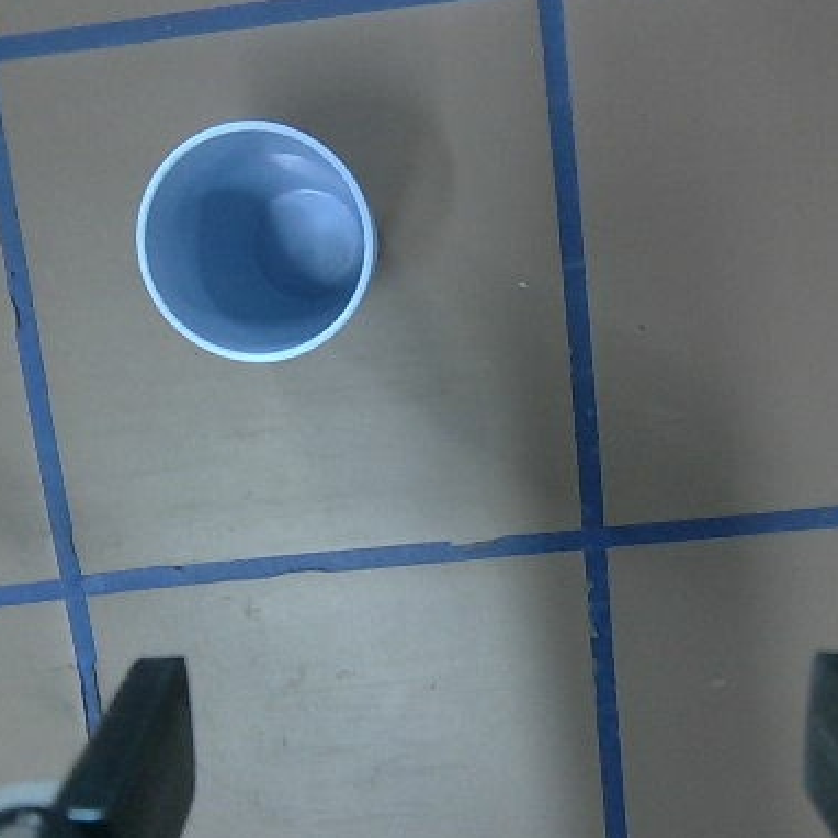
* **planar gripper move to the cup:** left by 9 centimetres; up by 6 centimetres
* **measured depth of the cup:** 43 centimetres
